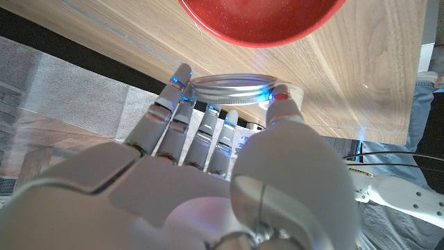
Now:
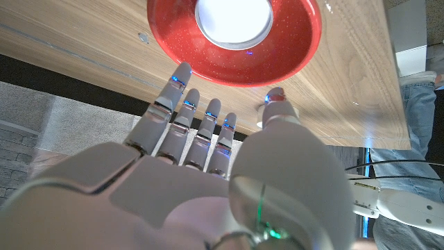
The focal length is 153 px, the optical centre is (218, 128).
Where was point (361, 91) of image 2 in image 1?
[376, 70]
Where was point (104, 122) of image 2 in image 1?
[96, 89]
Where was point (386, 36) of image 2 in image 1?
out of view
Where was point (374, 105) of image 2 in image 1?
[385, 89]
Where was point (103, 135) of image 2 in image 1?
[94, 102]
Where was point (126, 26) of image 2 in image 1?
out of view
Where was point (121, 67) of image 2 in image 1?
[117, 22]
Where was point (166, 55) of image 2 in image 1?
[168, 8]
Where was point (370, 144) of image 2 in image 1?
[365, 137]
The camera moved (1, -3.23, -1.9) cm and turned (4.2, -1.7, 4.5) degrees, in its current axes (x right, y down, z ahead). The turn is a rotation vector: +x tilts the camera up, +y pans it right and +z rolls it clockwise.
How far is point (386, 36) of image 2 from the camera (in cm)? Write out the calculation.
Match in image 1: out of view, so can't triangulate
Depth by eye ≈ 17.8 cm
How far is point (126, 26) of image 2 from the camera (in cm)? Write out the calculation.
Match in image 1: out of view, so can't triangulate
Depth by eye ≈ 23.9 cm
